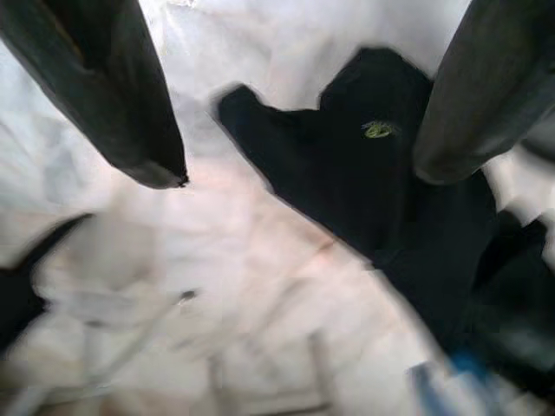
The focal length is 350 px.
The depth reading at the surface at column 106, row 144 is 0.070 m.
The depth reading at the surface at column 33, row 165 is 0.915 m.
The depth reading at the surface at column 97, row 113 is 0.063 m.
